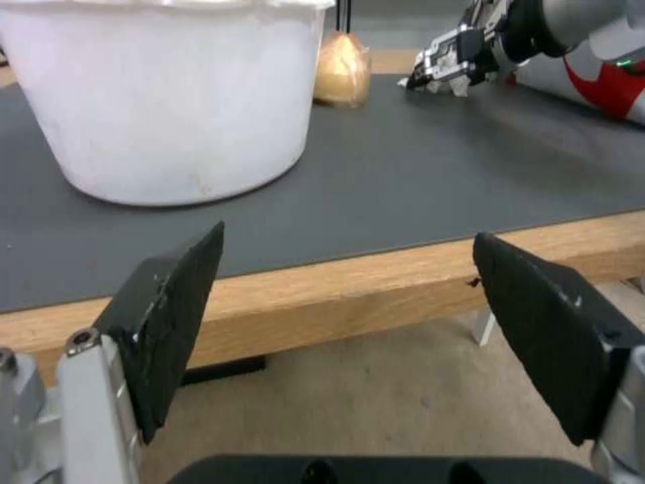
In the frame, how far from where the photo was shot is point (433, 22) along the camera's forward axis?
3048mm

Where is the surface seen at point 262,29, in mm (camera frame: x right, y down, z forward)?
(-32, -86, 175)

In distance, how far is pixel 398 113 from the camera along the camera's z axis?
388mm

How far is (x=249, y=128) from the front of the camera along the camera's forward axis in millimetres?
194

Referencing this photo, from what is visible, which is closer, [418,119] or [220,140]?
[220,140]

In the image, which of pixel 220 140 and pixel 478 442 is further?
pixel 478 442

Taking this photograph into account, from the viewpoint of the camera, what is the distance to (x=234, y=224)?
20.1 cm

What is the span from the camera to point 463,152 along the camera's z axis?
306mm

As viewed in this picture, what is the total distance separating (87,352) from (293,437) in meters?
1.009

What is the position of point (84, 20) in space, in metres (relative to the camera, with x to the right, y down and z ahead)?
(-0.110, -0.077, 0.149)

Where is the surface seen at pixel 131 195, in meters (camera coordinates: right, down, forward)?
(-0.117, -0.021, 0.199)

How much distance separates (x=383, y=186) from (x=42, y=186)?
0.802 feet

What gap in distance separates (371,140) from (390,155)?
0.034 metres

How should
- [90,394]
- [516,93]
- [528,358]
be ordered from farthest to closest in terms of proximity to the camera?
[516,93] → [528,358] → [90,394]

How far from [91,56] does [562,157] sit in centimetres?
36.5

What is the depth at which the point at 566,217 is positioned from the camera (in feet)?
0.734

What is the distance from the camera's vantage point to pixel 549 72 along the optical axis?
464mm

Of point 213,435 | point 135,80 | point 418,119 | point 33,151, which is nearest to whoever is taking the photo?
point 135,80

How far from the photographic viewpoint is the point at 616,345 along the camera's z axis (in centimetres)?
7.4

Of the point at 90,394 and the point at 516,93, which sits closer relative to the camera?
the point at 90,394

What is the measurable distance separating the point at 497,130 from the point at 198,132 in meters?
0.316

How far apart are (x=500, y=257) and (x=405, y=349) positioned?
3.877 feet

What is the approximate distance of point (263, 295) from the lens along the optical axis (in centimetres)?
16.0
